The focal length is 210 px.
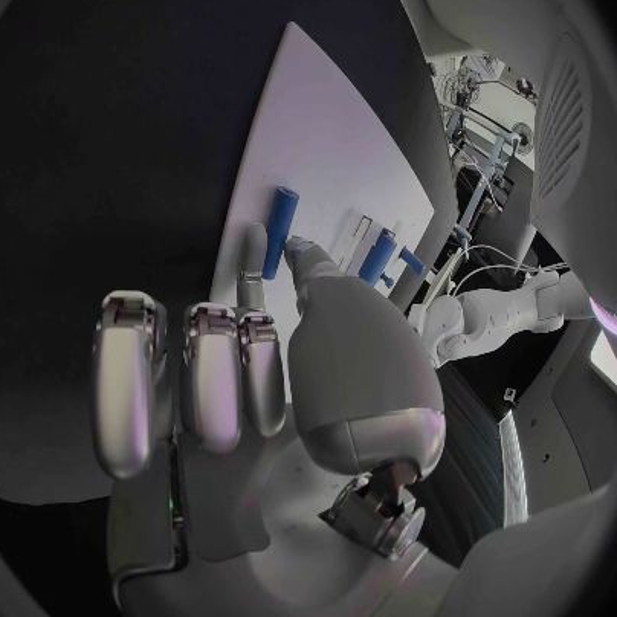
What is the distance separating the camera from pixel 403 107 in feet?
0.489

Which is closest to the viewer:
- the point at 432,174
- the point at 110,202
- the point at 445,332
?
the point at 110,202

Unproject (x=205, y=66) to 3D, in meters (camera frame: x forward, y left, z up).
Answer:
(0.056, 0.043, 0.085)

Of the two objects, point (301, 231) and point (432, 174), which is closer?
point (301, 231)

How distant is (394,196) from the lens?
215 mm

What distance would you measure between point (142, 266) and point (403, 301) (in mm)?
608

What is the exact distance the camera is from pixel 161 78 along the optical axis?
0.048 m

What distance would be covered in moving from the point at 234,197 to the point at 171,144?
4.1 centimetres

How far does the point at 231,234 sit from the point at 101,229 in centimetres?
7.3

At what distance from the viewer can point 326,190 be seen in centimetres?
14.3

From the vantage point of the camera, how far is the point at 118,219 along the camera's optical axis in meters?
0.067

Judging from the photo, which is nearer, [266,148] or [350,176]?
[266,148]

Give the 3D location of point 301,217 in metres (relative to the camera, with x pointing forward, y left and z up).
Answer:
(0.143, 0.004, 0.053)

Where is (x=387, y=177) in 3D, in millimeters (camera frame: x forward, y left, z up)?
(187, -84, 105)

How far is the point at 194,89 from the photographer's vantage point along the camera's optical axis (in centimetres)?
6.0

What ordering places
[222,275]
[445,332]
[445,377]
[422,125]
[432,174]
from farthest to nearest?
[445,377] > [445,332] > [432,174] > [422,125] > [222,275]

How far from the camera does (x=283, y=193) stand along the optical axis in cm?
10.6

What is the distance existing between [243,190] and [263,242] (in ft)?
0.087

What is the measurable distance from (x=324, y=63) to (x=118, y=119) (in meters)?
0.111

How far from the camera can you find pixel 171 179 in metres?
0.077

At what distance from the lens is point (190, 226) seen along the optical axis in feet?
0.317

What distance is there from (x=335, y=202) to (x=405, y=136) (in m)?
0.112

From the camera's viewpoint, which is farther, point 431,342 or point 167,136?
point 431,342
